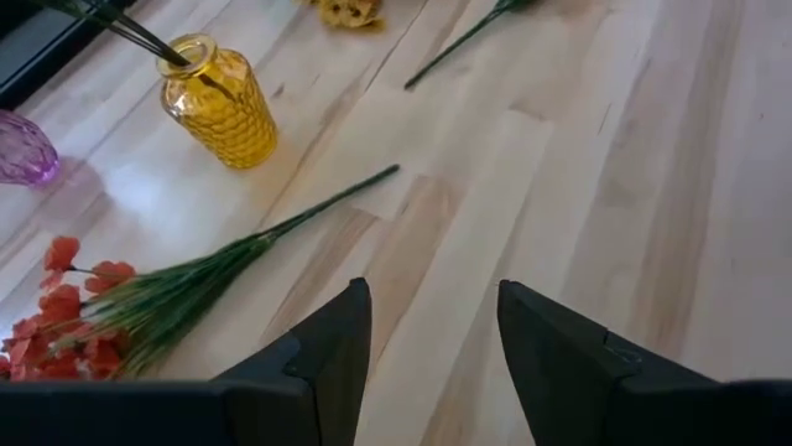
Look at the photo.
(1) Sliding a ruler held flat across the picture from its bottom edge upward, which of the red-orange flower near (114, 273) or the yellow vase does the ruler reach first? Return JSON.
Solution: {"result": "the red-orange flower"}
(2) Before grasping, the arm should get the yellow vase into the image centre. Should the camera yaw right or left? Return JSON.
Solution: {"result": "left"}
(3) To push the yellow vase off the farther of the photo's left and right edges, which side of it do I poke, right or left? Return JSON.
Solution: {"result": "left"}
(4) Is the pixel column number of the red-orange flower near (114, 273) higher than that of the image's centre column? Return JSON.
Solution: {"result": "no"}
